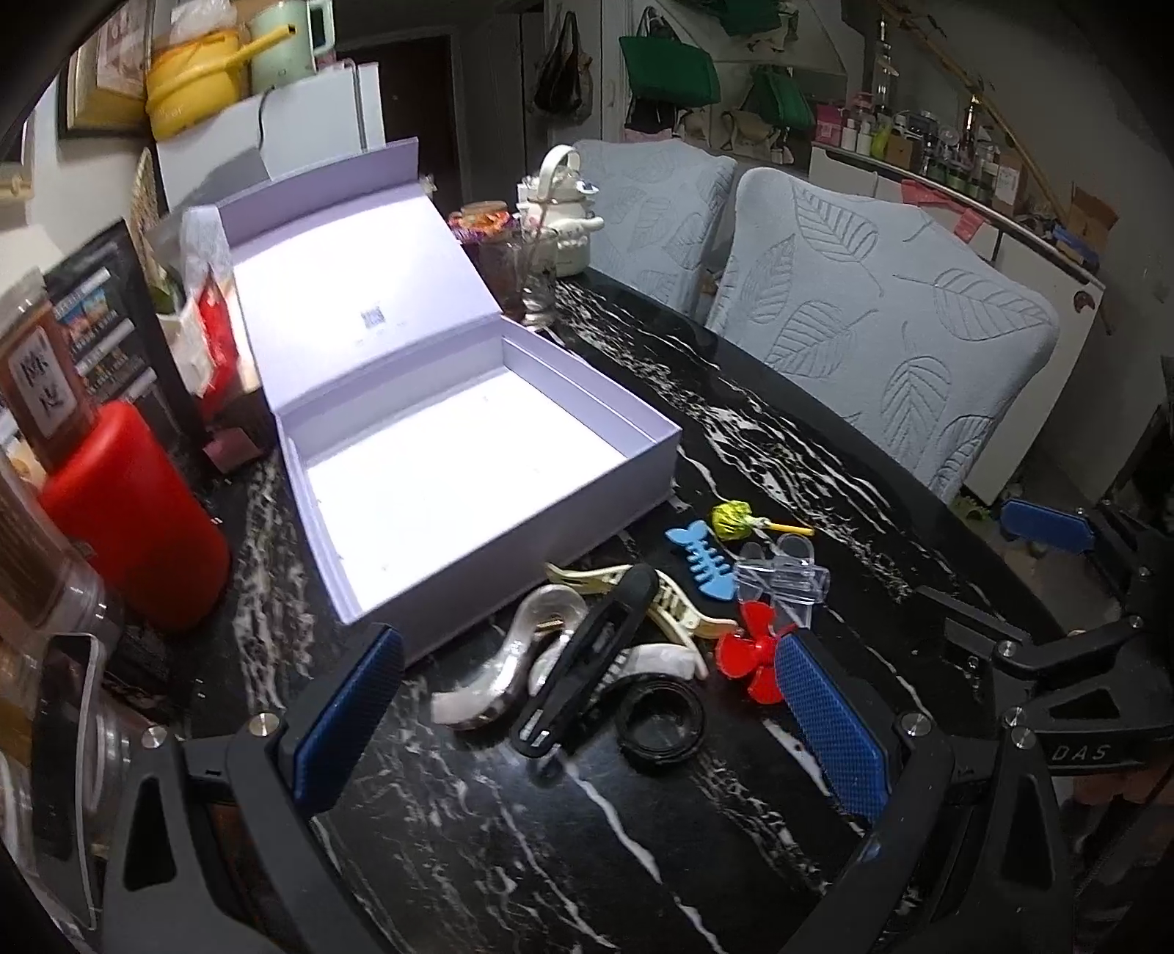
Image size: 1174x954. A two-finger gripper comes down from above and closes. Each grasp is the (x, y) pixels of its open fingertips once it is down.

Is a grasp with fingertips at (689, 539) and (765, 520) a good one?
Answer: Yes

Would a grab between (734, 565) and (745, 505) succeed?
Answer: Yes

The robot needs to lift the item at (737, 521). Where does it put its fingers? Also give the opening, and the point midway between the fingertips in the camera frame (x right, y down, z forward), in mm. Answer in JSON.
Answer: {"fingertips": [[700, 553], [756, 506]], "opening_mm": 60, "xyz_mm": [94, 20, 280]}

